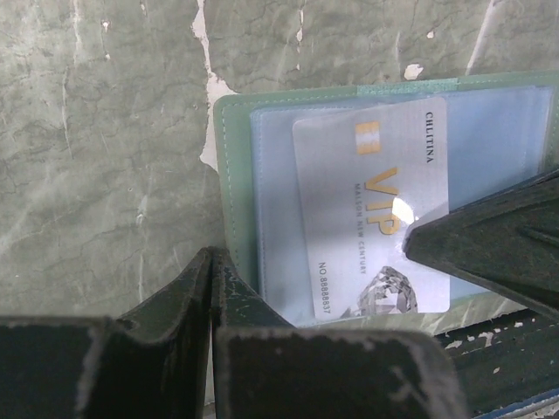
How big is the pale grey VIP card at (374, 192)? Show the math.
Actual span ≈ 8.5 cm
Endpoints: (368, 108), (384, 312)
Span in the image = √((384 - 368)² + (312 - 108)²) = 205 px
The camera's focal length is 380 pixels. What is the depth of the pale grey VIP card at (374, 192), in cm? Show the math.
Depth = focal length × actual span / span in the image = 380 × 8.5 / 205 = 15.8 cm
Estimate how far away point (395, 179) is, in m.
0.147
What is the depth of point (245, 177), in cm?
14.5
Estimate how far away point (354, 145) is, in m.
0.143
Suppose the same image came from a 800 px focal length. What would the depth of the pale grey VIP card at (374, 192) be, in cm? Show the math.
Depth = focal length × actual span / span in the image = 800 × 8.5 / 205 = 33.2 cm
